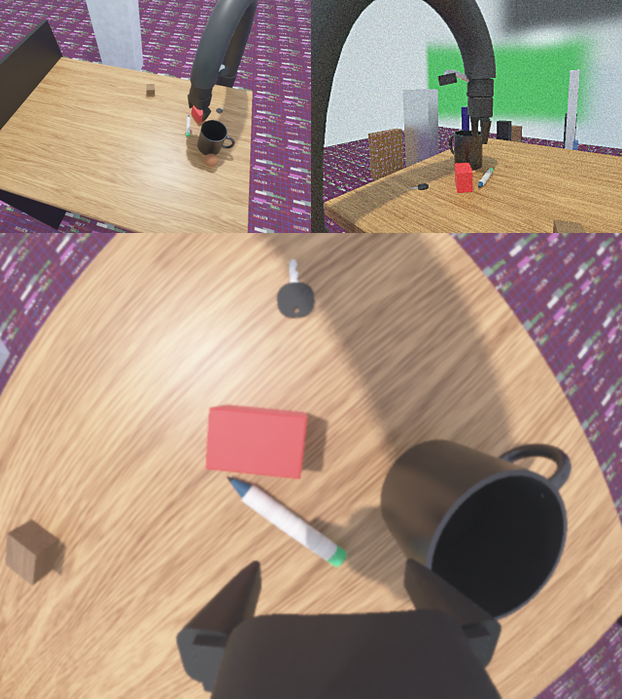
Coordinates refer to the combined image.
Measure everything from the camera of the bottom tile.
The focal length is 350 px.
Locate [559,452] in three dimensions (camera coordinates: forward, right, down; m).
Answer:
(0.181, 0.157, -0.009)

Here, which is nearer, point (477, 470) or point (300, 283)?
point (477, 470)

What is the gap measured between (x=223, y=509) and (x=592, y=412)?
1.659m

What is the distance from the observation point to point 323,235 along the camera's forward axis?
21.6 cm

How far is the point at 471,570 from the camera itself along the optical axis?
8.66 inches

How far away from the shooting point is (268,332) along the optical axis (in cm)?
23.1

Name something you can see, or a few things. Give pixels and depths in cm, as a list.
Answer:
- marker (289, 521): 24.6 cm
- block (255, 440): 19.7 cm
- key (296, 297): 22.3 cm
- mug (488, 527): 24.1 cm

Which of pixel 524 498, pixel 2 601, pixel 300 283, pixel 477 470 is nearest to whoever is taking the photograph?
pixel 477 470

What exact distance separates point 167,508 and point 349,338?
0.188 meters

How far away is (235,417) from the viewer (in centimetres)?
19.4

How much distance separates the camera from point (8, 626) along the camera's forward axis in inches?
11.21

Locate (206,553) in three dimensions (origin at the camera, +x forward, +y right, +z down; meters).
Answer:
(0.265, -0.084, 0.070)

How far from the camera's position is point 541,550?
0.177m

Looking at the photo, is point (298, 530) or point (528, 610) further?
point (528, 610)

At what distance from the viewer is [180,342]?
23.0 centimetres

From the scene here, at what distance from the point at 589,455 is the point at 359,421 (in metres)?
0.234

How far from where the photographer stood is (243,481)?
245mm

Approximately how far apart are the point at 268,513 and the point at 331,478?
0.171 ft
